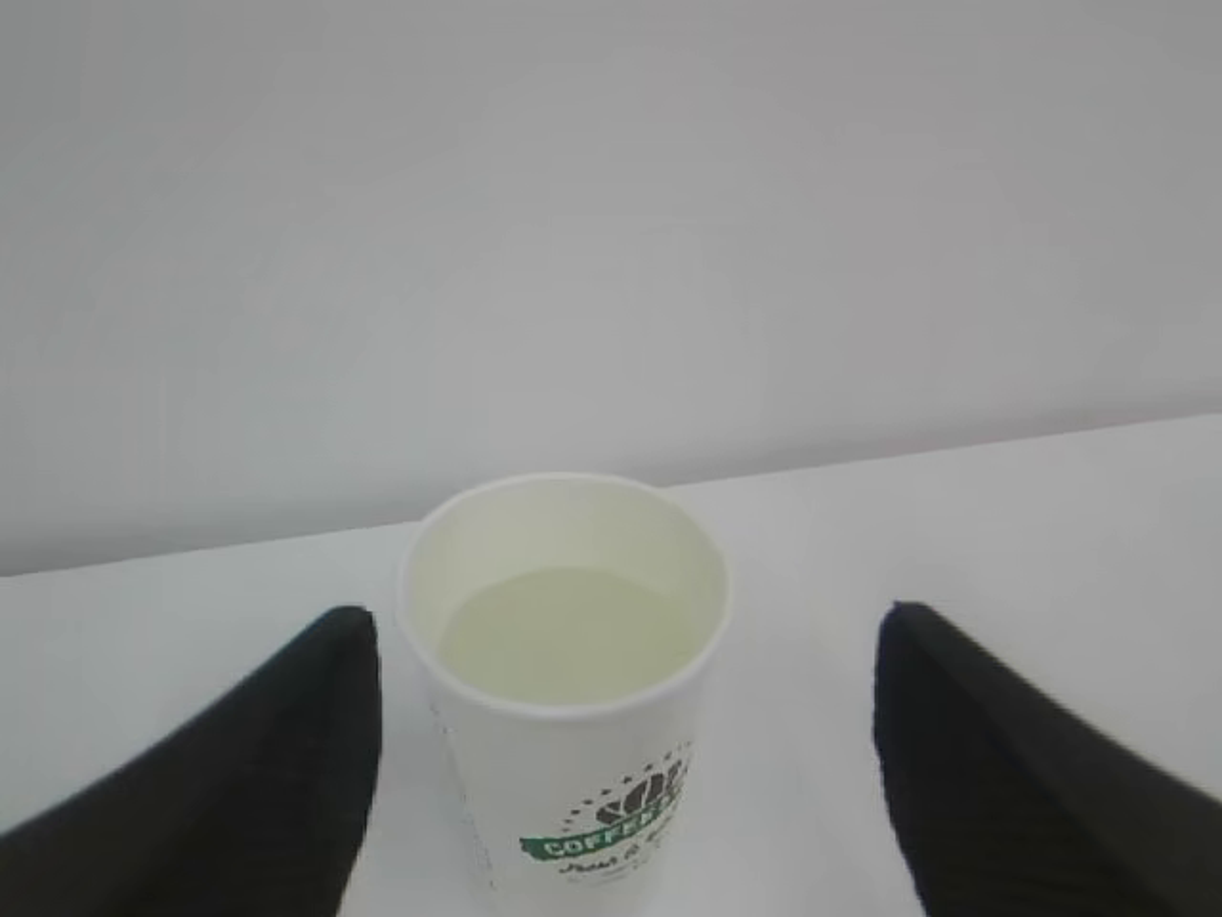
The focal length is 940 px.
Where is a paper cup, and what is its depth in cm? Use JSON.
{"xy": [569, 788], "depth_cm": 22.0}
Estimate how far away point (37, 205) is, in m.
0.349
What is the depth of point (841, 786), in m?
0.320
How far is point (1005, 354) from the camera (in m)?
0.499
